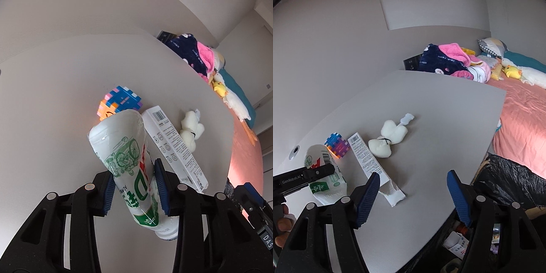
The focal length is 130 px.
Q: farther from camera: the black bag seen at <518, 185> or point <419, 76>?
A: Point <419, 76>, I'd say.
Q: which is nearer, point <422, 165> or point <334, 50>
A: Point <422, 165> is nearer the lens.
Q: Please report the distance between the lens and point <508, 190>.
A: 26.5 centimeters or so.
Q: Given point <317, 84> and point <471, 202>, return the one farther from the camera.
A: It would be point <317, 84>.
Q: Please verify whether the lens is less than 10 centimeters from point <330, 213>.
A: Yes.
